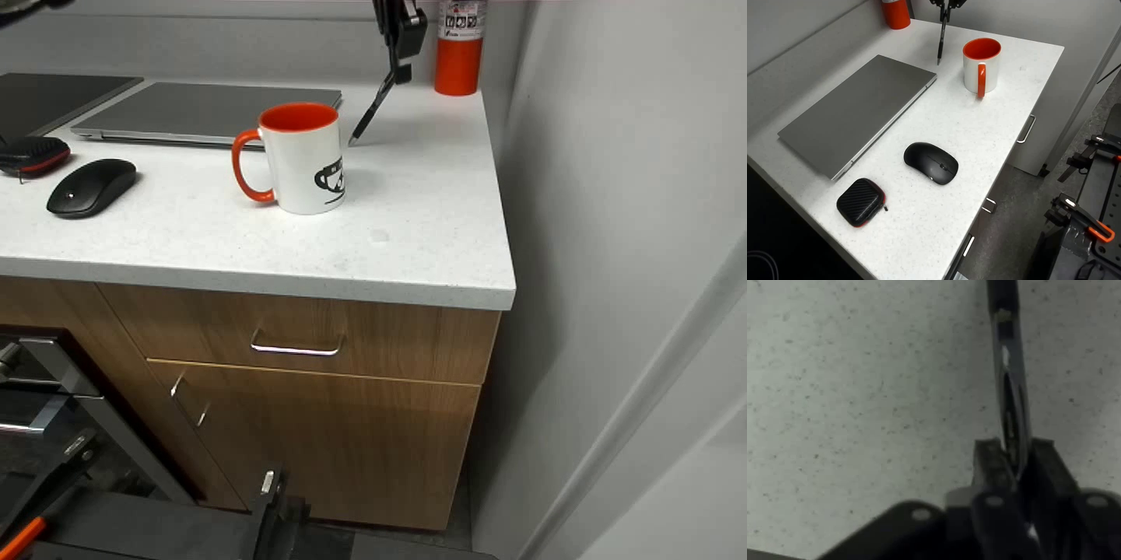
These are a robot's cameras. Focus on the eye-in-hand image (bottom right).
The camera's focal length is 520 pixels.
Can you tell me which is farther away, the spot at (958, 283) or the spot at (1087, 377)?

The spot at (1087, 377) is the farther one.

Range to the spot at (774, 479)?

I'd estimate 260 mm.

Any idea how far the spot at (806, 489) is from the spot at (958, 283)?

Best guess: 129 mm.

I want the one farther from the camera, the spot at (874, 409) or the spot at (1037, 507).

That's the spot at (874, 409).

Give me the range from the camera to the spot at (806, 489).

It's 268 mm away.

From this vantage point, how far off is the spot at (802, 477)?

That's 263 mm.

